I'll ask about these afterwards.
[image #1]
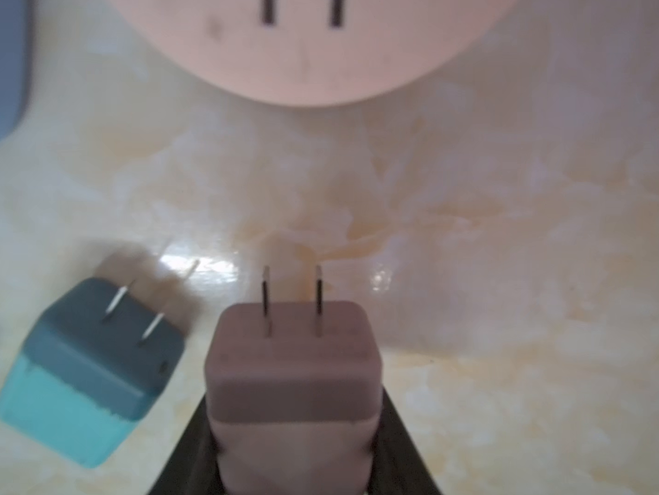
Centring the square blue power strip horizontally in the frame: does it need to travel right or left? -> right
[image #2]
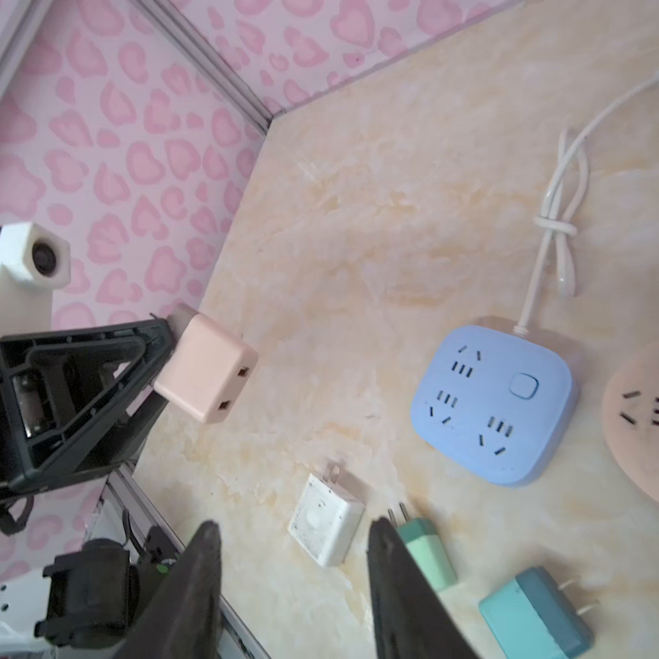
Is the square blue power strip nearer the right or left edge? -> right
